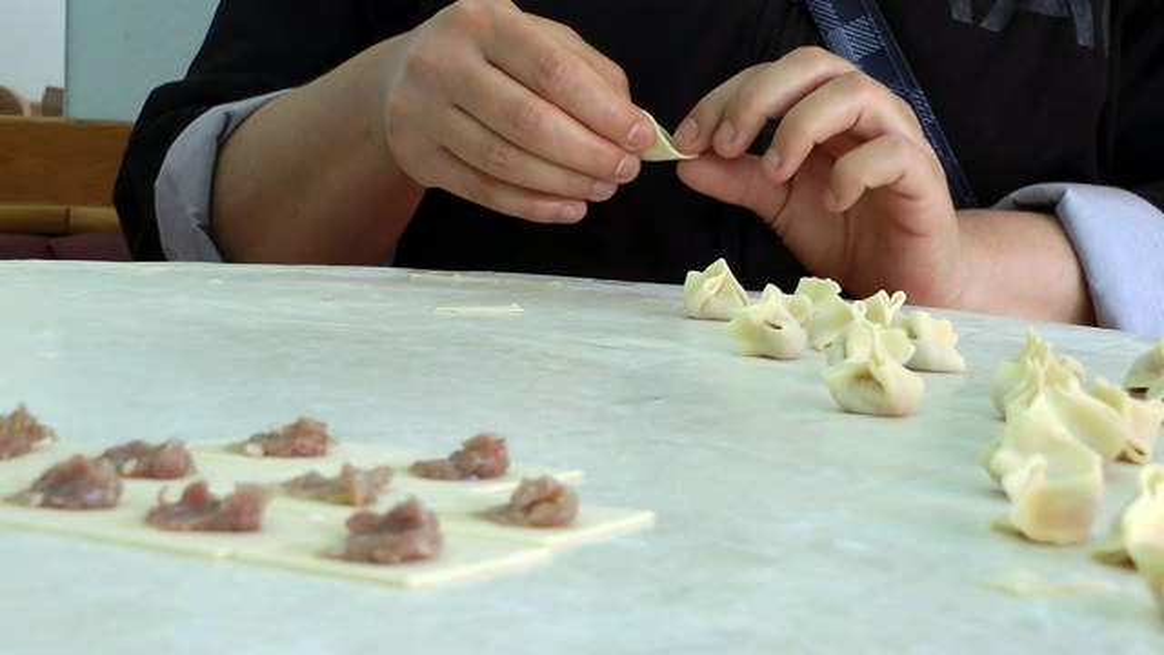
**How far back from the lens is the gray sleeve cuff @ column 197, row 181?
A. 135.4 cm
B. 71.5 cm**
A

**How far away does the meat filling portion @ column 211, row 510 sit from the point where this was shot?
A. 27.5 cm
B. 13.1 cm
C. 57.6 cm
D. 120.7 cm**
C

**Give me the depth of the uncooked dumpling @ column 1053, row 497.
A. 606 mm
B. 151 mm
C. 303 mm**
A

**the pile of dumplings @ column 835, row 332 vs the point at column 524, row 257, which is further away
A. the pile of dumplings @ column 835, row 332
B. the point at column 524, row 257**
B

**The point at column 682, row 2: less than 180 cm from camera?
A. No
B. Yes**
B

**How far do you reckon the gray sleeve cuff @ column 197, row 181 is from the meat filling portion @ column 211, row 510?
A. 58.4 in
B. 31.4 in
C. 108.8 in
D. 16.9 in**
B

